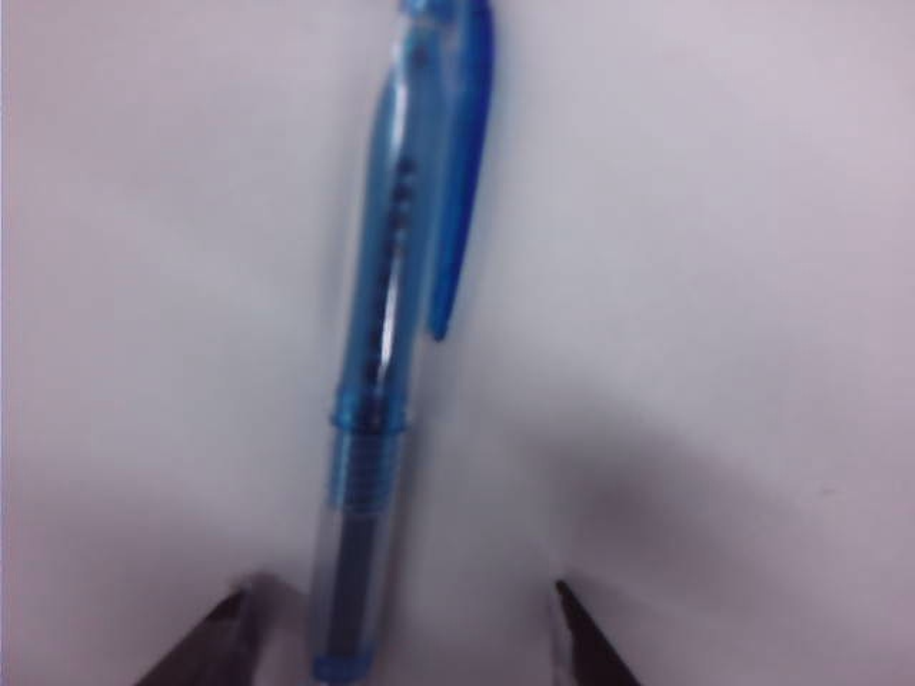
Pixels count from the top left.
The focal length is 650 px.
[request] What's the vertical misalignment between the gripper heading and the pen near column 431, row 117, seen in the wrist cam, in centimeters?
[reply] Looks like 6.3 centimetres up.
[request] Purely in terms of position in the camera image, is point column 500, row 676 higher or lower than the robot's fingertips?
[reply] Point column 500, row 676 is lower in the camera image.
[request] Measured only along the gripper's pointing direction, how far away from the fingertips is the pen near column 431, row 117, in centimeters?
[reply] 2.3 centimetres ahead.
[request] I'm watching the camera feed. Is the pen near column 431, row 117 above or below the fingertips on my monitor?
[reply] The pen near column 431, row 117 appears above the fingertips in the photo.
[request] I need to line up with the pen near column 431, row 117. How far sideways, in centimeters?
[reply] Looks like 0.4 centimetres to the right.
